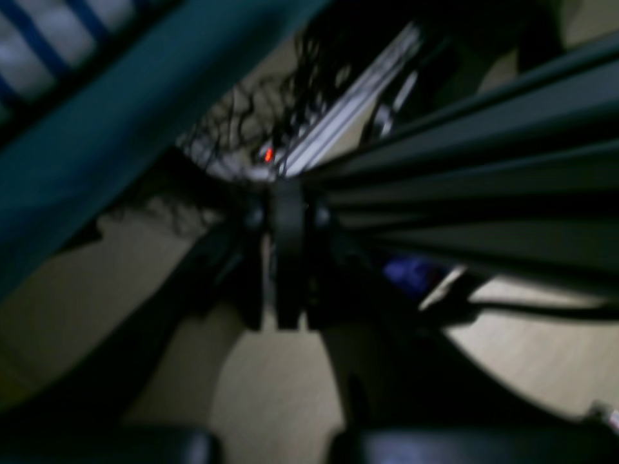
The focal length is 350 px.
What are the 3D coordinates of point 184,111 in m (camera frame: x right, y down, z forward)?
(-0.055, -0.053, 0.150)

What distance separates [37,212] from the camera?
0.124 m

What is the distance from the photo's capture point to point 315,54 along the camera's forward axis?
0.925m

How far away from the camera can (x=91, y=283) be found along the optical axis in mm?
885

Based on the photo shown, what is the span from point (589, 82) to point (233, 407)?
3.392 ft

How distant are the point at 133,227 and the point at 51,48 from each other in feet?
2.847

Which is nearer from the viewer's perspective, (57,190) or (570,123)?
(570,123)

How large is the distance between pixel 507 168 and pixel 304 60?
93.0 centimetres

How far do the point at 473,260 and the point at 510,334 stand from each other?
1067mm

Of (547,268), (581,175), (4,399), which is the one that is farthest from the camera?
(4,399)

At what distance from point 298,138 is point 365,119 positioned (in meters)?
0.182

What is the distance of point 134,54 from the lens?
4.89 inches

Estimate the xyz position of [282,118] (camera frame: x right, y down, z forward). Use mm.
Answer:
(-72, -298, 919)

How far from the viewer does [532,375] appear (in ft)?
3.502

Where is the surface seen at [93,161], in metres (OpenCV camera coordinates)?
(-0.082, -0.027, 0.128)

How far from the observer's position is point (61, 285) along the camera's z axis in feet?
2.856

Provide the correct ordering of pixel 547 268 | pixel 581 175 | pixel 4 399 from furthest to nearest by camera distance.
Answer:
pixel 4 399, pixel 547 268, pixel 581 175

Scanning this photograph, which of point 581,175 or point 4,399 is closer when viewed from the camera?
point 581,175

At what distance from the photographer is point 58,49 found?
0.383 ft

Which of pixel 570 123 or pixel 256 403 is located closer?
pixel 570 123

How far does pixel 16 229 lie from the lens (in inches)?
4.82

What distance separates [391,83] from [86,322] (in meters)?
1.020

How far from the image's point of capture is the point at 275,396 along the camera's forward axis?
0.967 meters
